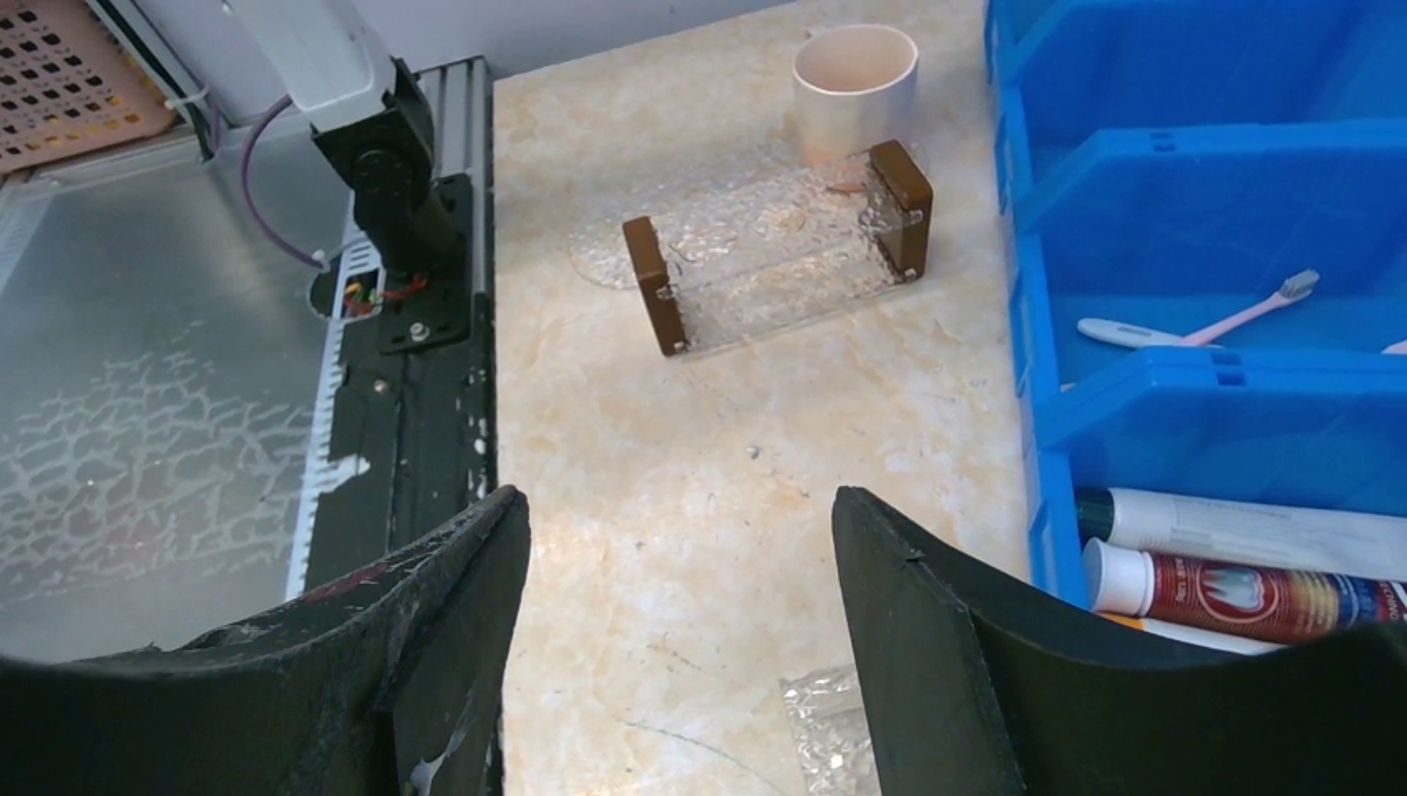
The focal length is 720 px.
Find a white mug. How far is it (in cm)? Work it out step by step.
Pixel: (856, 65)
Opposite edges: (794, 98), (915, 88)
Apparent size = √((915 − 794)² + (98 − 88)²) = 121 px
Real size ≈ 8.2 cm
Distance from the camera = focal length × real size ÷ apparent size = 720 × 8.2 ÷ 121 = 48.8 cm
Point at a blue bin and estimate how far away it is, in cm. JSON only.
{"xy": [1253, 418], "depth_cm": 30.8}
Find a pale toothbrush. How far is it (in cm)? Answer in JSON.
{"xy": [1296, 289], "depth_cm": 41.6}
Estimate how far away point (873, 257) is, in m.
0.514
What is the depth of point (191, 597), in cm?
44.4
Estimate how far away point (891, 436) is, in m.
0.435
